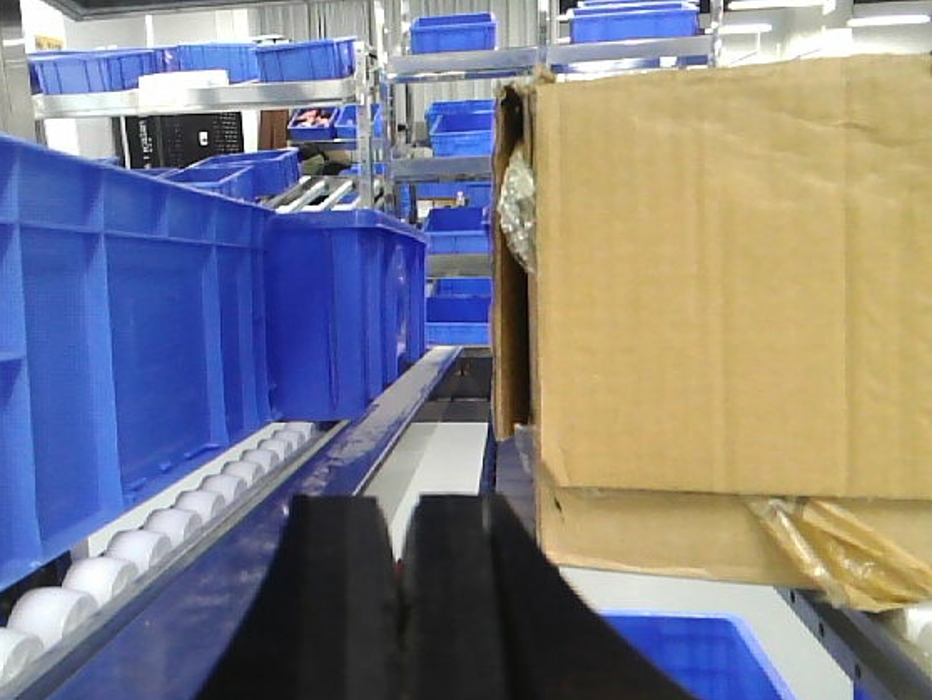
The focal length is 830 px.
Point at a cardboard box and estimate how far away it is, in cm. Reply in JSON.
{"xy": [725, 323], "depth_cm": 31.2}
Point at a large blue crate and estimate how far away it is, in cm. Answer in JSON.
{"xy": [710, 654], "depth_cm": 102.4}
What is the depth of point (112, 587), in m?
0.350
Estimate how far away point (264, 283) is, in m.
0.646
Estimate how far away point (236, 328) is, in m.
0.554
